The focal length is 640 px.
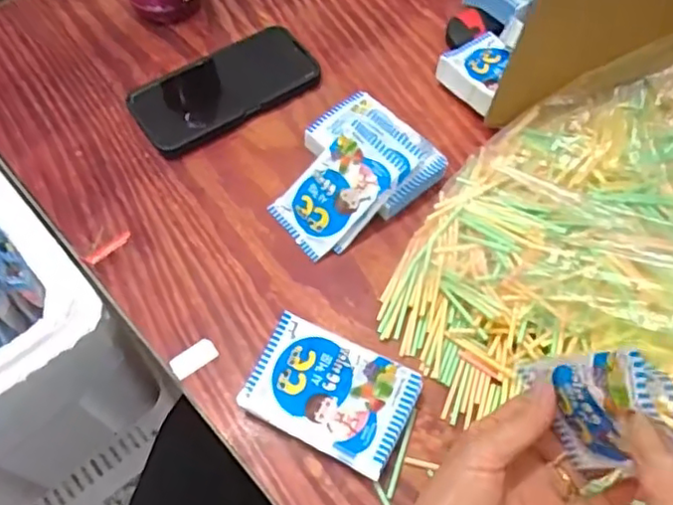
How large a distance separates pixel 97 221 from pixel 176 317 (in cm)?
11.6

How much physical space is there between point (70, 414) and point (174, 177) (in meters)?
0.215

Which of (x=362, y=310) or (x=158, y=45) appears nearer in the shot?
(x=362, y=310)

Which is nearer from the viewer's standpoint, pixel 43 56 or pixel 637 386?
pixel 637 386

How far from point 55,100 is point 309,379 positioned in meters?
0.355

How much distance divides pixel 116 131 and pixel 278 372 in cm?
27.8

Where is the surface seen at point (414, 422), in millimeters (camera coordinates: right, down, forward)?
(54, 119, 444)

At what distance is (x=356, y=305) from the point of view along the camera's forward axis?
1.598 feet

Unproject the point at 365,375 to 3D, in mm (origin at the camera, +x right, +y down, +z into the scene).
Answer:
(20, 84, 438)

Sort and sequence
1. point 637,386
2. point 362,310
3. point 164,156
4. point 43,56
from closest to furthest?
point 637,386, point 362,310, point 164,156, point 43,56

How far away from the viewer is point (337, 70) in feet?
1.999

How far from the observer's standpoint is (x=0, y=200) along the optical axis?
0.512 m

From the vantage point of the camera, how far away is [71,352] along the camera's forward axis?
468mm

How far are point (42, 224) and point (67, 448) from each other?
218mm

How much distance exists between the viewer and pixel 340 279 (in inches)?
19.60

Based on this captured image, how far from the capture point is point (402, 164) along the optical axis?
1.623 ft

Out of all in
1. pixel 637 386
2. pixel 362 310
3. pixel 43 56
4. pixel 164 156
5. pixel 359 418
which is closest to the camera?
pixel 637 386

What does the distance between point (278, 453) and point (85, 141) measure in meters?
0.324

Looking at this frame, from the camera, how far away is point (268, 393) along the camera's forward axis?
0.434 metres

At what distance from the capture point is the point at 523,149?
0.505 meters

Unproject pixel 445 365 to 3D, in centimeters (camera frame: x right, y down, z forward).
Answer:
(8.0, 8.2, 46.0)

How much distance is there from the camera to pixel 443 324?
473mm

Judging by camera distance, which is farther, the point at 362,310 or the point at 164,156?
the point at 164,156
